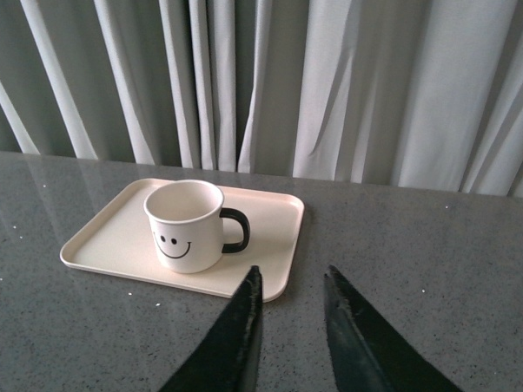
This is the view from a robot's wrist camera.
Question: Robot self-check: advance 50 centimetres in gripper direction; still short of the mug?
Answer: nope

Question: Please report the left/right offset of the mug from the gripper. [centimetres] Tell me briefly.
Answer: From here, 11.7 centimetres to the left.

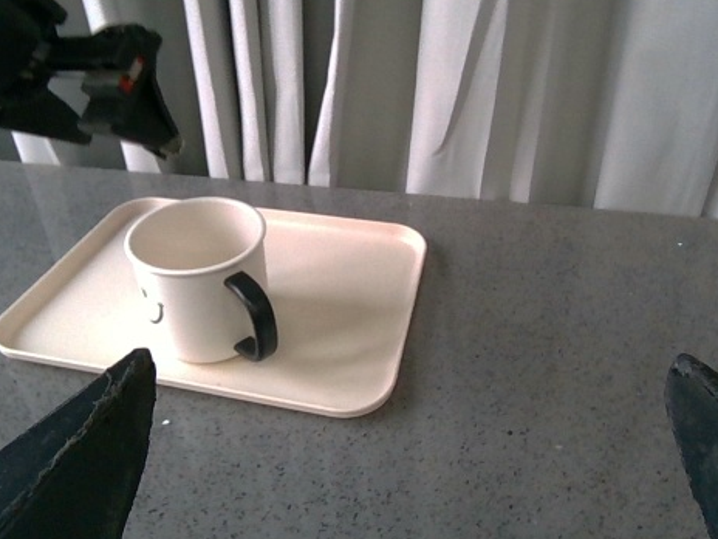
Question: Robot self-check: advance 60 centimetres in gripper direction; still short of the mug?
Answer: nope

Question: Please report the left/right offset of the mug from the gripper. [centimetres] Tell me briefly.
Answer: From here, 13.3 centimetres to the left.

